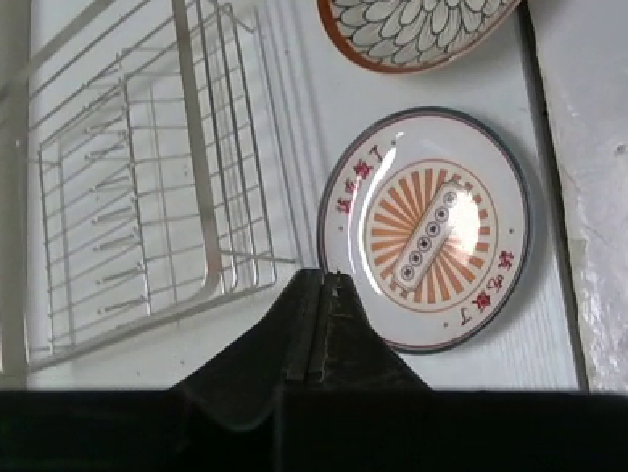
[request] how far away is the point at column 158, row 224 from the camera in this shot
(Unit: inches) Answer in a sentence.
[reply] The image puts the point at column 158, row 224 at a depth of 26.7 inches.
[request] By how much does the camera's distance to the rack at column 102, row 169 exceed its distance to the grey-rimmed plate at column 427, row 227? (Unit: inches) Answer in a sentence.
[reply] Compared with the grey-rimmed plate at column 427, row 227, the rack at column 102, row 169 is farther from the lens by 11.7 inches.
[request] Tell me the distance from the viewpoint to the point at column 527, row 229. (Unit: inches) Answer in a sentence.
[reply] The point at column 527, row 229 sits 16.1 inches from the camera.
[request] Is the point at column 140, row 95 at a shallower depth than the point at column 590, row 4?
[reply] No
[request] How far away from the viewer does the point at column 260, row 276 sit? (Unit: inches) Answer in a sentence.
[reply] The distance between the lens and the point at column 260, row 276 is 22.6 inches.
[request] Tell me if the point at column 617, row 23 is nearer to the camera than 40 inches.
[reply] Yes
